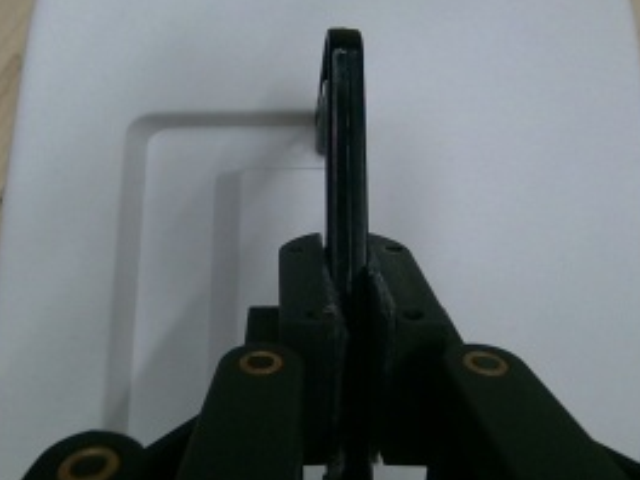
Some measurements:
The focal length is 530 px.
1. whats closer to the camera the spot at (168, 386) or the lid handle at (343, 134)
The lid handle at (343, 134).
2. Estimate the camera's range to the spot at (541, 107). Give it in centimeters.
14.2cm.
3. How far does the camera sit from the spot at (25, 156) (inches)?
6.1in.
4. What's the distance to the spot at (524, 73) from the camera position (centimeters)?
14.3cm.
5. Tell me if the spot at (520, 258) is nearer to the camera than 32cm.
Yep.
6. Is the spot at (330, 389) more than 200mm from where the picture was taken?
Nope.
